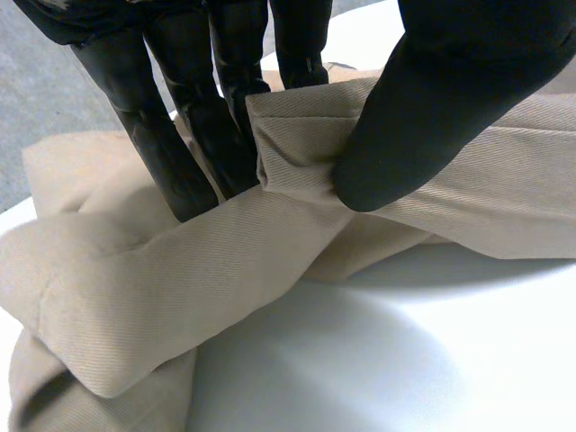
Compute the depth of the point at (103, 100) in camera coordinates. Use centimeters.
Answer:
61.2
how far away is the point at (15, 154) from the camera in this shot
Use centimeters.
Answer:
54.5
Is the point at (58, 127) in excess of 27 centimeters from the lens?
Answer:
yes
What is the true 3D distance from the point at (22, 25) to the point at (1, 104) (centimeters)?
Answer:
12.1
